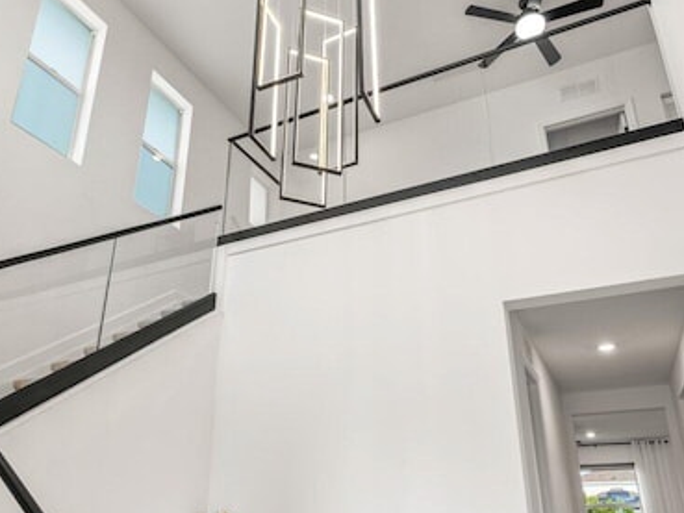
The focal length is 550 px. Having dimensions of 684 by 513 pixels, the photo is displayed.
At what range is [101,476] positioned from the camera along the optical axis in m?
3.07

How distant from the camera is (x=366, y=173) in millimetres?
7712

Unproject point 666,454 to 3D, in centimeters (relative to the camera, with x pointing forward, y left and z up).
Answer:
(1061, -641, -393)

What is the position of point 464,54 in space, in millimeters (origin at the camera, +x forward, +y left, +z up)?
(6938, -1480, 2410)

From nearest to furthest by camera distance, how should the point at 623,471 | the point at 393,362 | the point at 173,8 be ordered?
the point at 393,362, the point at 173,8, the point at 623,471

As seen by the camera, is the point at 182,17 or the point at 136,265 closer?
the point at 136,265

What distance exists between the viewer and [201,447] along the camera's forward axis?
12.5 ft

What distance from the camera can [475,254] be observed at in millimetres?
3647

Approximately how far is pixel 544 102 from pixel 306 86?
3.01m

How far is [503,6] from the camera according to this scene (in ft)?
20.8

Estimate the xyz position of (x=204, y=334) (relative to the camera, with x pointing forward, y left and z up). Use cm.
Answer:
(414, 103, -60)

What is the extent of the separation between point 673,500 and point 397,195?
32.8 ft

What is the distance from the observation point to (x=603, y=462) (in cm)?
1149

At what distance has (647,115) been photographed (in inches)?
260

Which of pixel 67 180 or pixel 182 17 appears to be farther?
pixel 182 17

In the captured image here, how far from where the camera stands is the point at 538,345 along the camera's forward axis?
534 centimetres

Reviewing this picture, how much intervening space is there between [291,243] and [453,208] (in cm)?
128

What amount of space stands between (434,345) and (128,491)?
6.79 ft

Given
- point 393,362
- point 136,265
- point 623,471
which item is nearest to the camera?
point 393,362

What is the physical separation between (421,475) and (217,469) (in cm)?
152

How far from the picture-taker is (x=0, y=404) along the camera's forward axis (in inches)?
107

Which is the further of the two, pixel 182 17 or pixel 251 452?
pixel 182 17

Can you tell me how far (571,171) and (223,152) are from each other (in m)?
4.98
